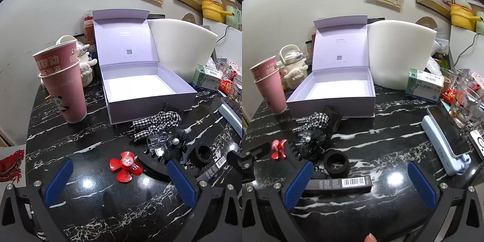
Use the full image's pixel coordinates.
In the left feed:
Question: Find the distance between the black marble table seen at (92, 140) and the camera. Use a full sentence.
Answer: The picture puts the black marble table seen at (92, 140) at a depth of 22.2 cm.

Question: Which one is deeper in the image, the red flower clip seen at (126, 166) or pixel (163, 141)? Use a full sentence.
Answer: Ranking pixel (163, 141) and the red flower clip seen at (126, 166) by depth, the farther comes out as pixel (163, 141).

Question: Depth ordering question: the open lilac box seen at (149, 104) in front of pixel (137, 214) relative to the camera? True or false?
Answer: False

Question: Find the distance between the long black barcode box seen at (213, 168) and the camera. Use a full sentence.
Answer: From the viewpoint of this photo, the long black barcode box seen at (213, 168) is 13.4 cm away.

Question: need distance the long black barcode box seen at (213, 168) to the black marble table seen at (92, 140)
Use a full sentence.
Answer: Taking depth into account, the long black barcode box seen at (213, 168) and the black marble table seen at (92, 140) are 23.7 cm apart.

Question: The checked scrunchie seen at (159, 121) — depth? Use a full sentence.
Answer: The z-distance from the camera to the checked scrunchie seen at (159, 121) is 20.3 cm.

Question: Which one is deeper in the image, pixel (176, 154) or pixel (99, 158)? Use a full sentence.
Answer: Seen from the camera, of pixel (99, 158) and pixel (176, 154) the further one is pixel (99, 158).

Question: Estimate depth: pixel (103, 49). Use a full sentence.
Answer: Pixel (103, 49) lies at roughly 34.4 cm from the camera.

